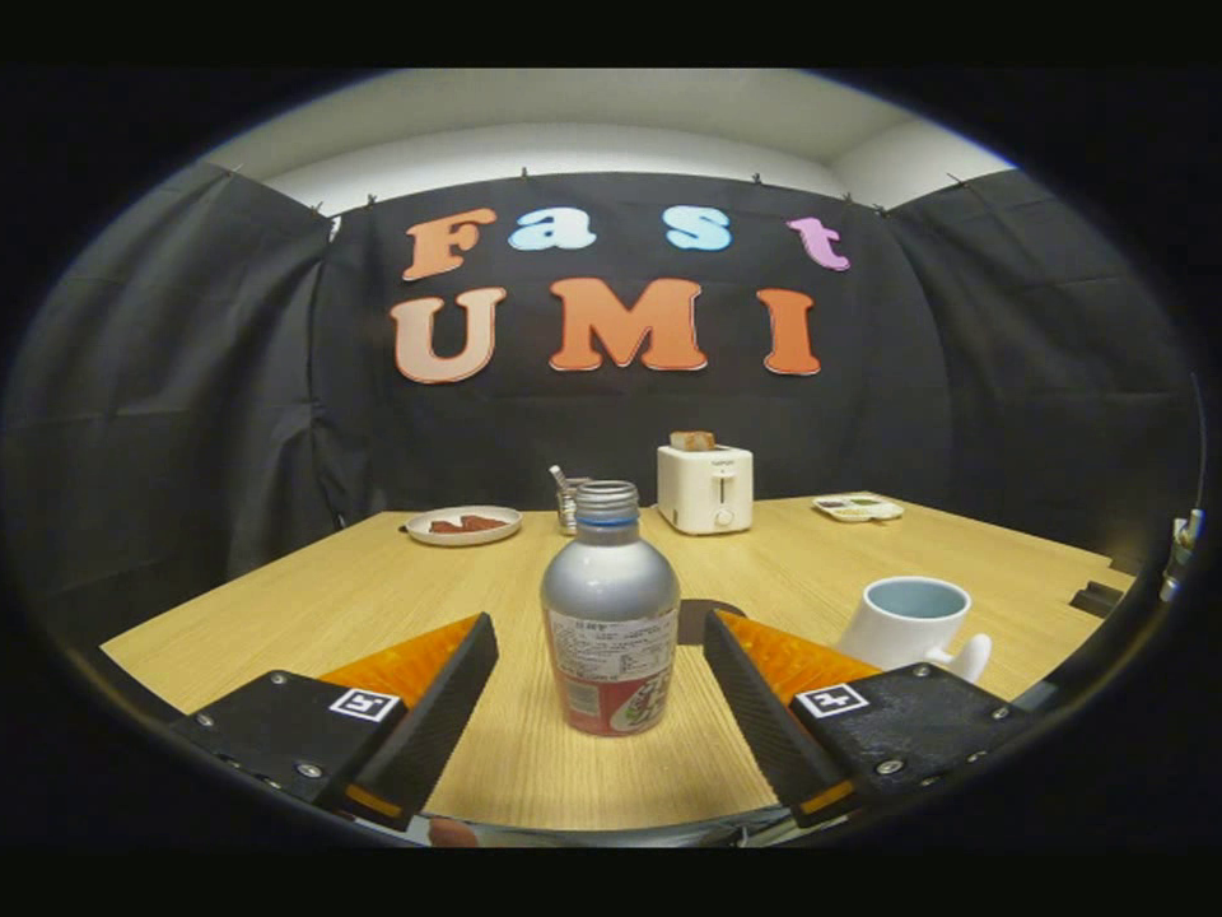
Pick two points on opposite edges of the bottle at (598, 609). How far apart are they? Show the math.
True size ≈ 6.0 cm
Edges: (542, 609), (679, 609)
Apparent size = 679 − 542 = 137 px
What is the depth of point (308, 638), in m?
0.29
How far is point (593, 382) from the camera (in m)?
0.78
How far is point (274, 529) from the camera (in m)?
0.70
